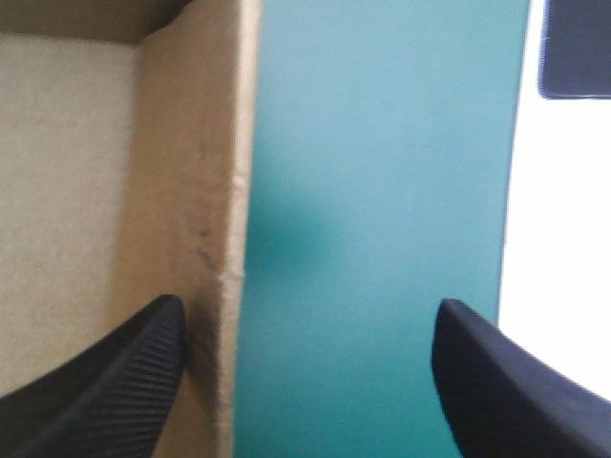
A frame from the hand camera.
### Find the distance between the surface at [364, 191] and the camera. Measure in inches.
8.8 inches or so.

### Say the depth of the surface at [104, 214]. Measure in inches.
That's 7.9 inches.

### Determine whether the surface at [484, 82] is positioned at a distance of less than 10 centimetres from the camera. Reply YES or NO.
NO

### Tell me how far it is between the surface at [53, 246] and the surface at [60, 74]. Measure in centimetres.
I'd say 7.0 centimetres.

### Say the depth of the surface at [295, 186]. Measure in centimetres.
21.9 centimetres, roughly.

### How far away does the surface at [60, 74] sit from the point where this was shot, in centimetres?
19.3 centimetres from the camera.

